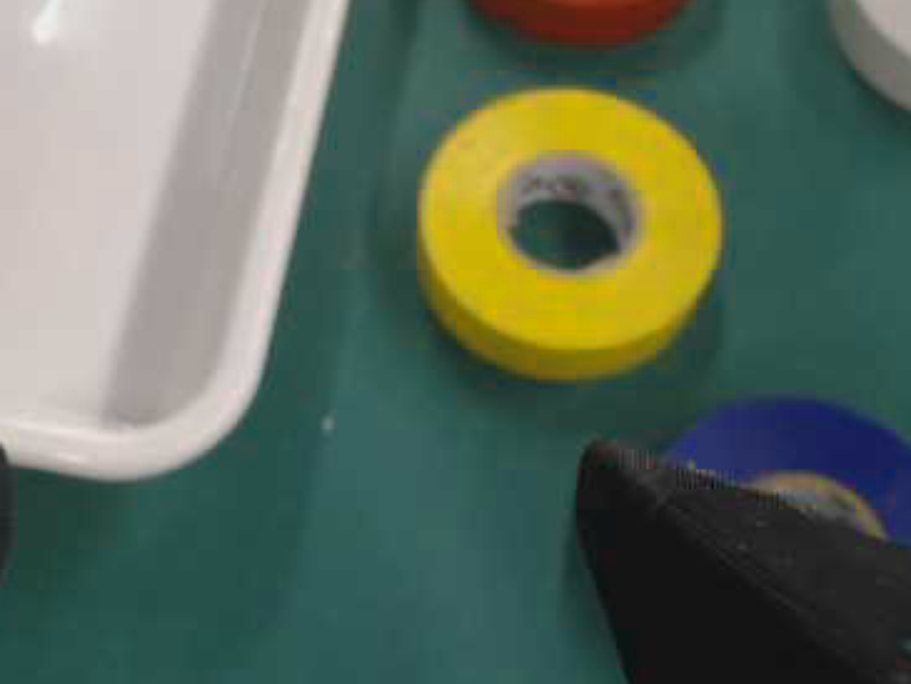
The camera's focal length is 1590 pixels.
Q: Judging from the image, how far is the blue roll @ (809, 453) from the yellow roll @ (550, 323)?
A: 2.6 in
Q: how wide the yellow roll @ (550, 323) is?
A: 2.9 in
